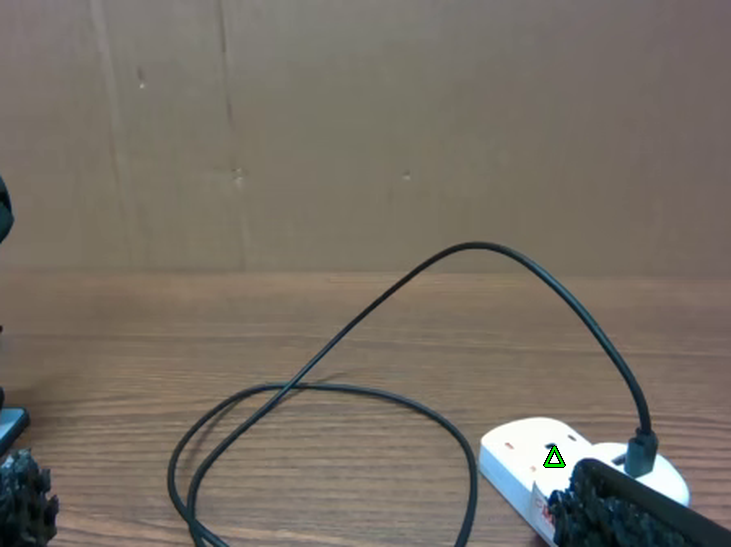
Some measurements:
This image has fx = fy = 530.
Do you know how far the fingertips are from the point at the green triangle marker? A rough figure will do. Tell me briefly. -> It's 267 mm.
